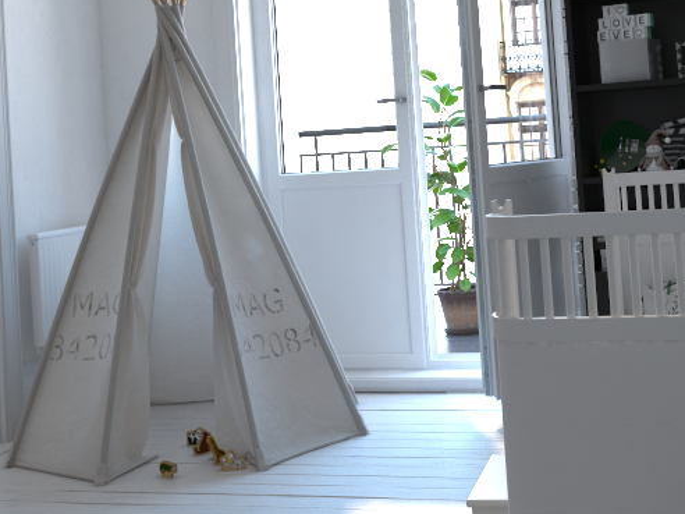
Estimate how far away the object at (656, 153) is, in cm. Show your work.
Edges: (658, 128), (658, 172)
True size ≈ 13.9 cm
Size in the image = 172 − 128 = 44 px
Focal length ≈ 1230 px
Distance from the camera = focal length × true size ÷ size in the image = 1230 × 13.9 ÷ 44 = 388.6 cm
